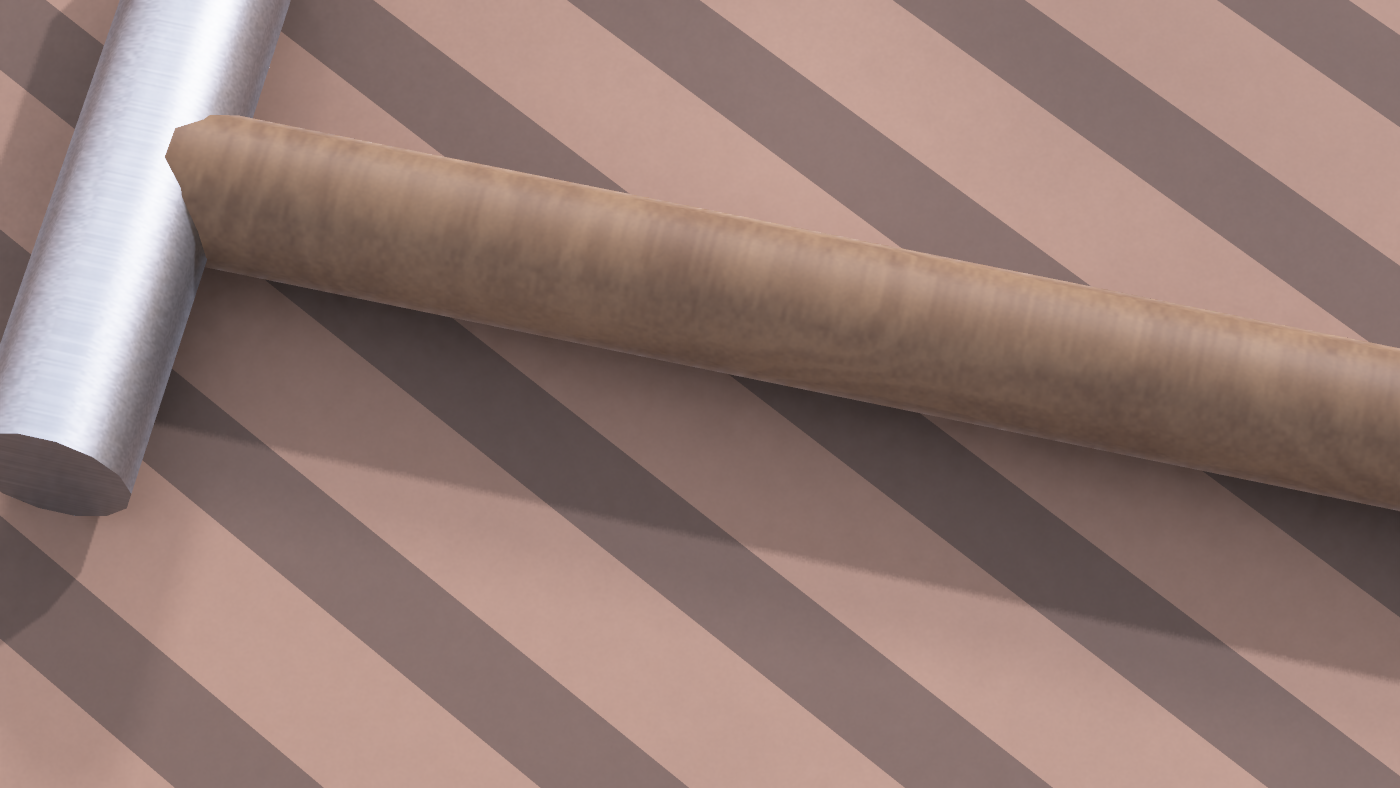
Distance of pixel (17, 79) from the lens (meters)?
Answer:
~0.634 m.
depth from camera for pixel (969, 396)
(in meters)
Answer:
~0.590 m.
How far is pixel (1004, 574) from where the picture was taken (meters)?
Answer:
~0.595 m.
